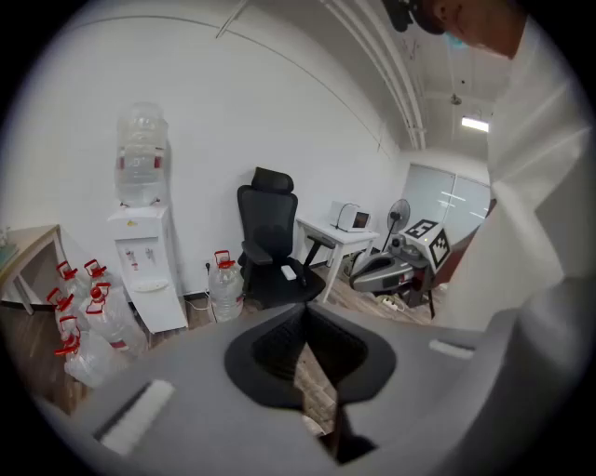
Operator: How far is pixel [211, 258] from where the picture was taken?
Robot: Estimated at 103.5 cm.
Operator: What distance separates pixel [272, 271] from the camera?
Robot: It's roughly 101.8 cm from the lens.
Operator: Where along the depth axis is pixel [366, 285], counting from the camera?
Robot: Roughly 21.3 cm.
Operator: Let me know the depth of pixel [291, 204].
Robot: Estimated at 119.2 cm.
